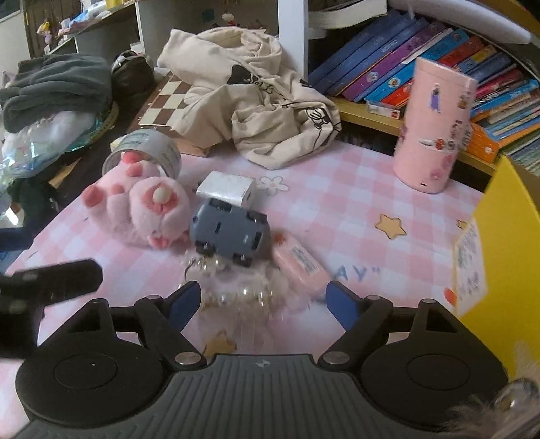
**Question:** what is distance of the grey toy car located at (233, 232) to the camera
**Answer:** 18.5 cm.

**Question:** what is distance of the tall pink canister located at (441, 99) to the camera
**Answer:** 19.3 cm.

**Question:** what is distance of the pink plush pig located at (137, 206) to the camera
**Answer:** 18.9 cm.

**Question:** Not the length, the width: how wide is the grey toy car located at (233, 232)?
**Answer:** 3.8 cm.

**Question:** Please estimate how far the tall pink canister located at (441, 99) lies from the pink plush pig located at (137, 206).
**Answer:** 31.7 cm.

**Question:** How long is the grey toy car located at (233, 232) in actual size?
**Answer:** 6.2 cm.

